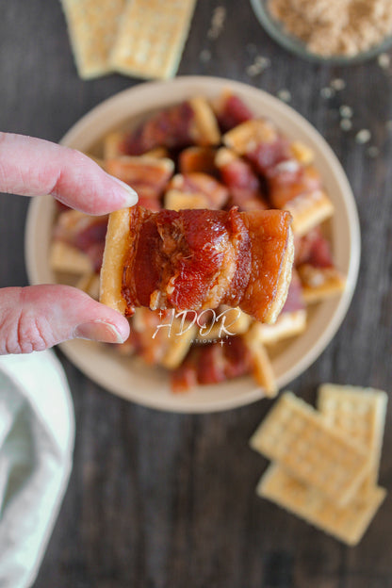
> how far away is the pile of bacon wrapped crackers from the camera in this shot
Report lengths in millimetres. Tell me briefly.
It's roughly 452 millimeters from the lens.
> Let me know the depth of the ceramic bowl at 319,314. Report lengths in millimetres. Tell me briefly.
Somewhere near 465 millimeters.
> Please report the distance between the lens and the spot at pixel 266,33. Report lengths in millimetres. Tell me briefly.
Roughly 492 millimeters.
